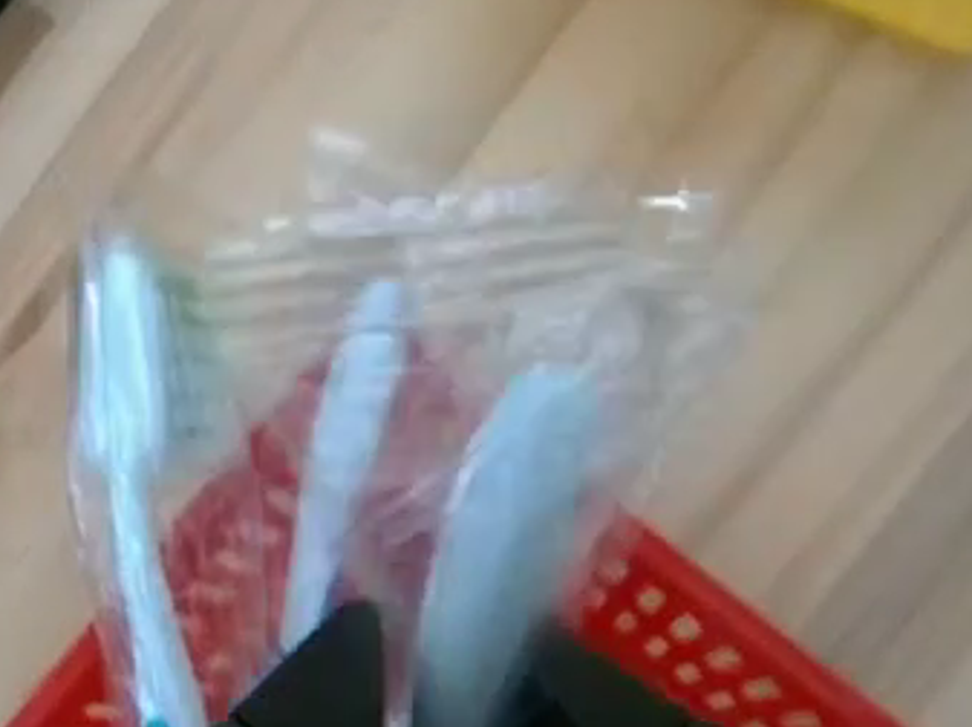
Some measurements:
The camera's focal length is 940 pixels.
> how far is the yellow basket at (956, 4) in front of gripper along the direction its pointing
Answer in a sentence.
Ignoring sideways offset, the yellow basket at (956, 4) is ahead of the fingertips along the tool axis by 9.9 cm.
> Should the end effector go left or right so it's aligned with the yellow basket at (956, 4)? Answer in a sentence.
To bring the tool in line with the yellow basket at (956, 4), nudge it right.
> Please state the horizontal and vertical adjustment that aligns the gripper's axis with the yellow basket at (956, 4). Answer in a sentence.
The alignment correction needed for the yellow basket at (956, 4) in gripper coordinates is 10.4 cm right and 8.2 cm up.
